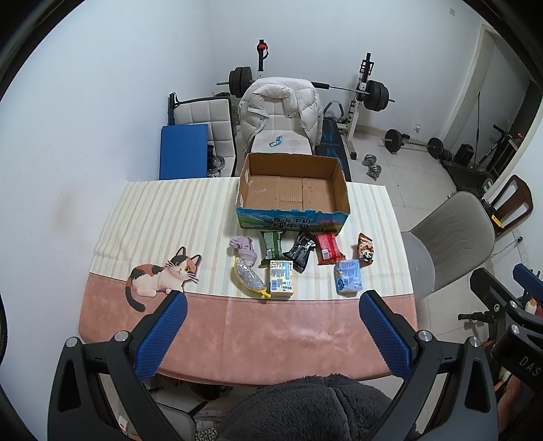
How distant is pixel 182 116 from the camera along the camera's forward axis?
3.546ft

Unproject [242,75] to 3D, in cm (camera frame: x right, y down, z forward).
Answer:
(-26.5, -132.5, 143.8)

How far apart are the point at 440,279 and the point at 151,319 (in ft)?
4.025

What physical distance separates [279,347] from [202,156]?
3.477 ft

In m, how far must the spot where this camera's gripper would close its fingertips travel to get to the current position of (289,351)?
0.460

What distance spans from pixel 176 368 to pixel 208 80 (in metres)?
2.096

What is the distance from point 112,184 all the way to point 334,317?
0.988 meters

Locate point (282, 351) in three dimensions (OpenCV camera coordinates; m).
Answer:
(0.026, 0.324, 0.484)

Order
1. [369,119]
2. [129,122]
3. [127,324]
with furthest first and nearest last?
1. [369,119]
2. [129,122]
3. [127,324]

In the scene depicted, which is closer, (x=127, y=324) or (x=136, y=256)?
(x=127, y=324)

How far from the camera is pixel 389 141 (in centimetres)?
203.0

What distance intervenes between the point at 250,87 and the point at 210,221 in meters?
1.098

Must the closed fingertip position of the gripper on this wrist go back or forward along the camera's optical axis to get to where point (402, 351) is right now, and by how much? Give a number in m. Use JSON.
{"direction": "back", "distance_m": 0.064}

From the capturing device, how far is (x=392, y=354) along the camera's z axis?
2.89 inches

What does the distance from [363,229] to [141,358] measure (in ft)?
2.384

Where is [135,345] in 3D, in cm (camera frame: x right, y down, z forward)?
(-6.0, 5.1, 6.6)

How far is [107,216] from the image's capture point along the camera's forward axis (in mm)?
686

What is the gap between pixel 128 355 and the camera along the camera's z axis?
0.061 meters

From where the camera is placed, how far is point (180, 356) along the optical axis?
1.516ft

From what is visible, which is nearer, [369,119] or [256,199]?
[256,199]

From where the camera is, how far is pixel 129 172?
806mm

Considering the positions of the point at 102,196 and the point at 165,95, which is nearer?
the point at 102,196

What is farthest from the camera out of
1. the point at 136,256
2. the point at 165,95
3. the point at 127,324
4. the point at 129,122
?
the point at 165,95

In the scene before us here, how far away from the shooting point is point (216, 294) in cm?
56.4

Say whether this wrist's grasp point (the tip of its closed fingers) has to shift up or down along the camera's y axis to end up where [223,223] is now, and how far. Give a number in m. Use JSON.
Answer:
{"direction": "up", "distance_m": 0.054}

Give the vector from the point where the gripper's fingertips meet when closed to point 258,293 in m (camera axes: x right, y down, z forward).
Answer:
(-0.041, 0.148, 0.439)

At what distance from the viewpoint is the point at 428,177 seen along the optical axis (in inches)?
75.06
